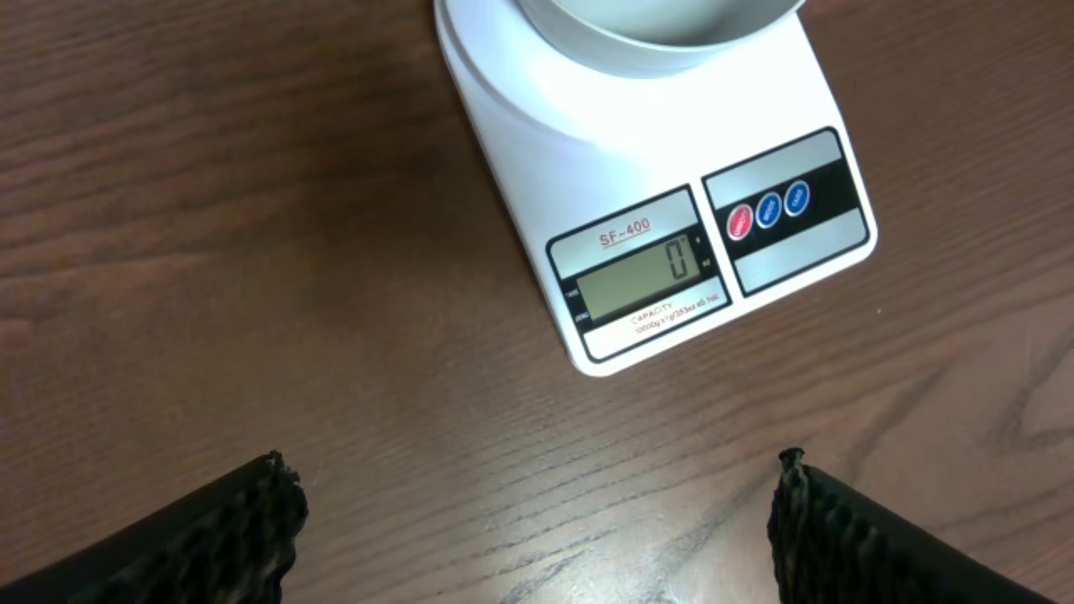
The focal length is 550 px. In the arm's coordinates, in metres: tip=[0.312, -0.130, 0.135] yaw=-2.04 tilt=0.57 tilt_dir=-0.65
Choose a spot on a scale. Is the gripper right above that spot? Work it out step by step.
Scale: pixel (680, 177)
Spot straight below the gripper: (500, 413)
Offset right in the picture ~ 0.072 m
Offset up in the picture ~ 0.101 m
Picture right, in the arm's axes = (cos(yaw), sin(yaw)) = (cos(-2.04), sin(-2.04)) = (-0.452, -0.892)
Picture up, in the arm's axes = (-sin(yaw), cos(yaw)) = (0.892, -0.452)
Move = offset right * picture right + offset up * picture up = 0.072 * (-0.452, -0.892) + 0.101 * (0.892, -0.452) = (0.058, -0.110) m
New position = tip + move = (0.312, -0.130) + (0.058, -0.110) = (0.370, -0.240) m
Distance to move = sqrt(0.058**2 + (-0.110)**2) = 0.124 m
Lined up (within 0.02 m)? 0.124 >= 0.02, so no
